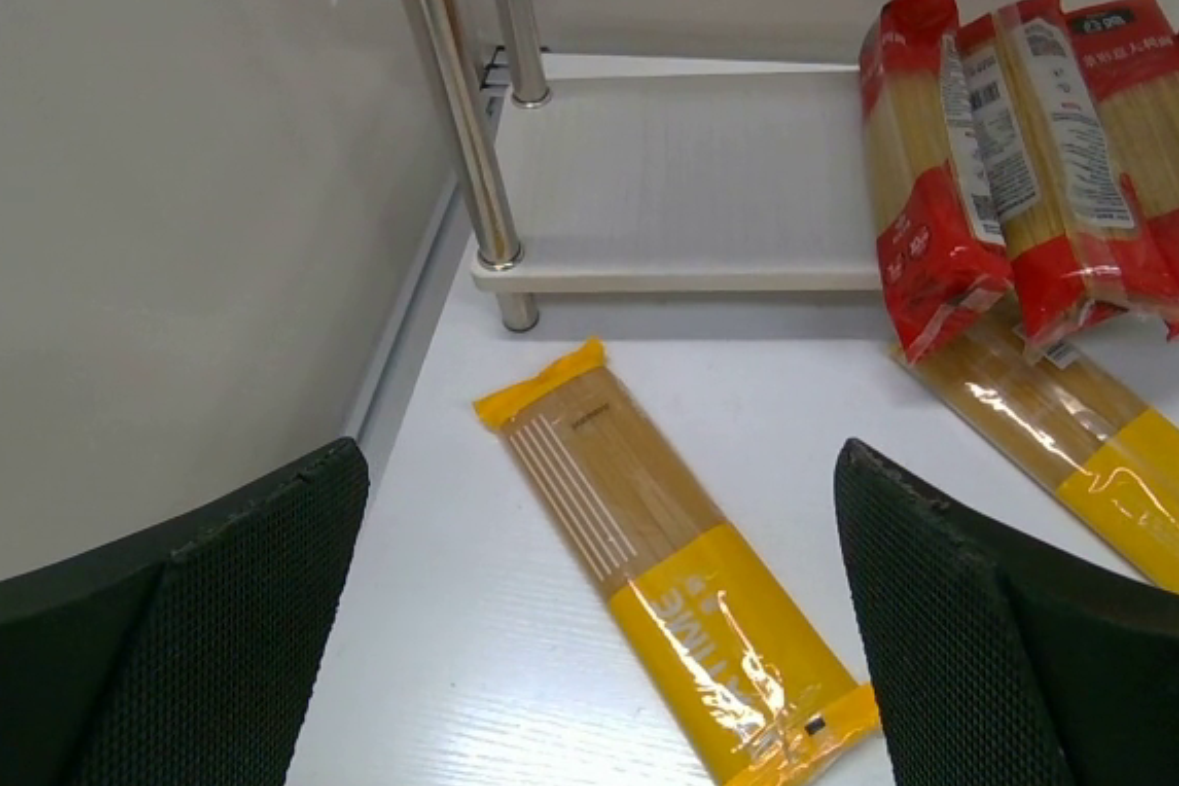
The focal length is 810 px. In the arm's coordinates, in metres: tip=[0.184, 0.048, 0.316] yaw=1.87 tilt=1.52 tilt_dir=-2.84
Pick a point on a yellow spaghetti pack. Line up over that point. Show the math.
Yellow spaghetti pack: pixel (758, 690)
Where the gripper would land: (656, 765)
Gap right in the image ≈ 0.051 m
Gap up in the image ≈ 0.029 m
Image right, in the arm's axes = (cos(yaw), sin(yaw)) = (cos(1.87), sin(1.87)) = (-0.295, 0.956)
Image up, in the arm's axes = (-sin(yaw), cos(yaw)) = (-0.956, -0.295)
Move = gap right × image right + gap up × image up = 0.051 × (-0.295, 0.956) + 0.029 × (-0.956, -0.295) = (-0.043, 0.040) m
Target = tip + move = (0.184, 0.048) + (-0.043, 0.040) = (0.141, 0.088) m
Length of the move = √((-0.043)² + 0.040²) = 0.059 m
Lined up already (within 0.02 m)? 0.059 ≥ 0.02, so no
